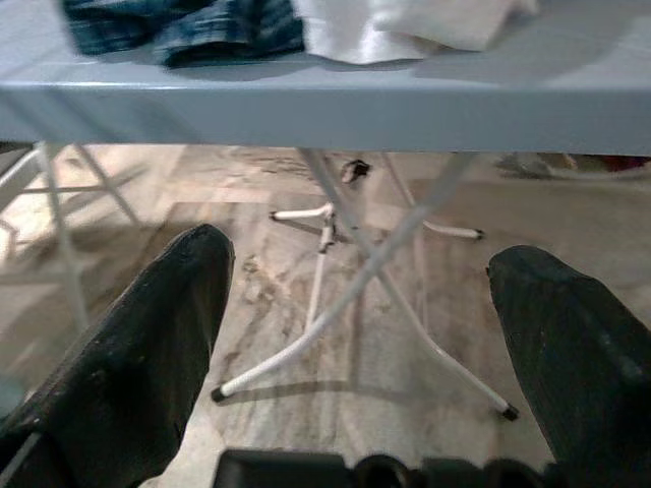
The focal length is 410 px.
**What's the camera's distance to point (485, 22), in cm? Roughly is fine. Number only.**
23

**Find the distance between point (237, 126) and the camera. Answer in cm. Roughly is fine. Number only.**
26

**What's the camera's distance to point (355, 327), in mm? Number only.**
967

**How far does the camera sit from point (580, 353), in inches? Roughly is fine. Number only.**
3

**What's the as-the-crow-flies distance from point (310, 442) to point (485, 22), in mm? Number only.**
773

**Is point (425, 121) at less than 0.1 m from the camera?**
No

